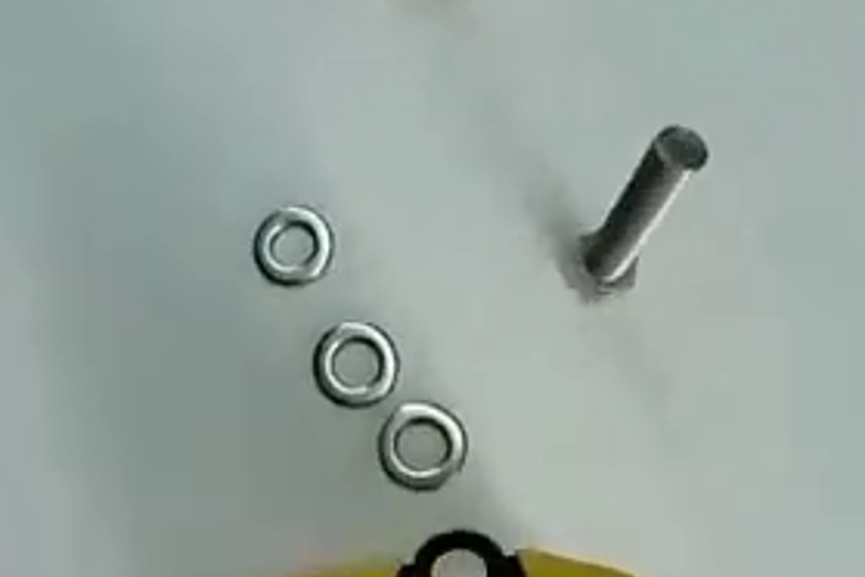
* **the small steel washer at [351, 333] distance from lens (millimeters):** 149
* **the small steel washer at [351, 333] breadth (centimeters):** 1.9
